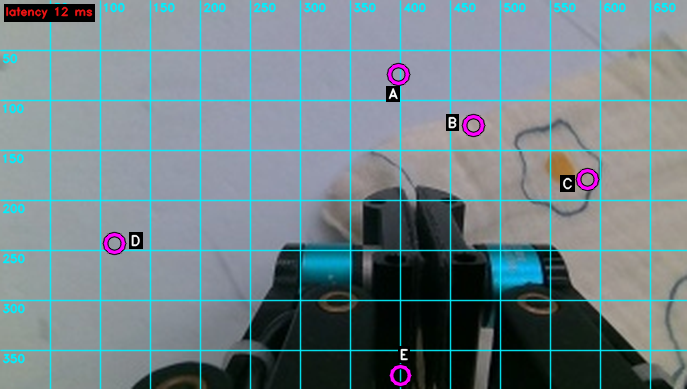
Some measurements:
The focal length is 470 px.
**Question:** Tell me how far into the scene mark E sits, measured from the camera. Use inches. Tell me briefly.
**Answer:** About 3.1 inches from the camera.

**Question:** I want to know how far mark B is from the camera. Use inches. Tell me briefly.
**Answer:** I'd say 5.5 inches.

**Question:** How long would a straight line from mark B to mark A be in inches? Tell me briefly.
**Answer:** They're about 1.3 inches apart.

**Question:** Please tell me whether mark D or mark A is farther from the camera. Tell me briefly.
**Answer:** That would be mark A.

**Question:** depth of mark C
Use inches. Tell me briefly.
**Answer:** Close to 5.2 inches.

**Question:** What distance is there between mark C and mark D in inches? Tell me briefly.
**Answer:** Best guess: 5.2 inches.

